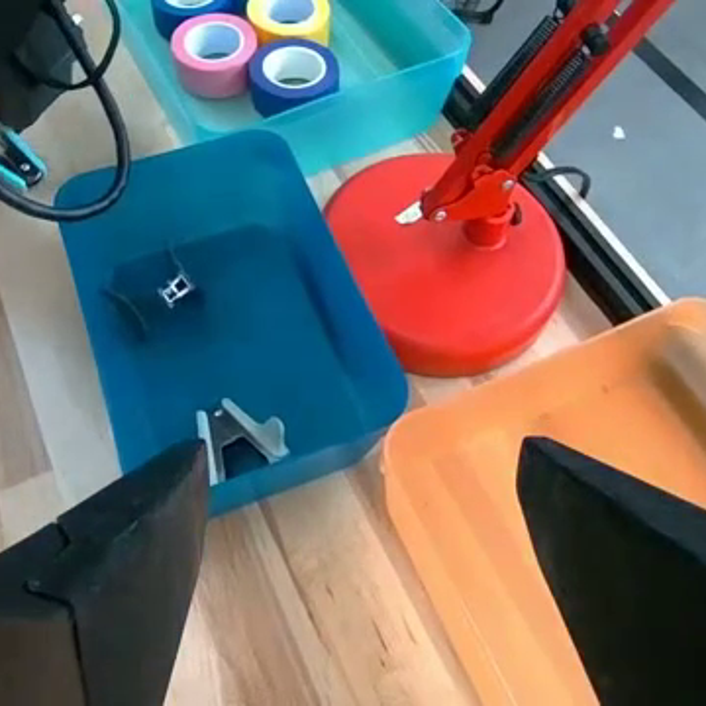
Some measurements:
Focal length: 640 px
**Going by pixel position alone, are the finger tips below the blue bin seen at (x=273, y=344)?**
Yes.

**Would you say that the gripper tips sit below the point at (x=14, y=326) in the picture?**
Yes.

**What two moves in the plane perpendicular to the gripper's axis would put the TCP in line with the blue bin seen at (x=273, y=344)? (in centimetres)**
The in-plane displacement from the gripper axis to the blue bin seen at (x=273, y=344) amounts to 3.5 centimetres to the left and 6.5 centimetres down.

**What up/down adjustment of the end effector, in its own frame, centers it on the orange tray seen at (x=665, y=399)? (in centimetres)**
In the gripper frame, the vertical correction needed to align with the orange tray seen at (x=665, y=399) is 8.7 centimetres down.

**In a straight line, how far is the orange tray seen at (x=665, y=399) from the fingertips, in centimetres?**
The gap from the gripper tips to the orange tray seen at (x=665, y=399) is around 29.4 centimetres.

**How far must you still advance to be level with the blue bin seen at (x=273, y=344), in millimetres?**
To be level with the blue bin seen at (x=273, y=344), the gripper must still advance 245 millimetres.

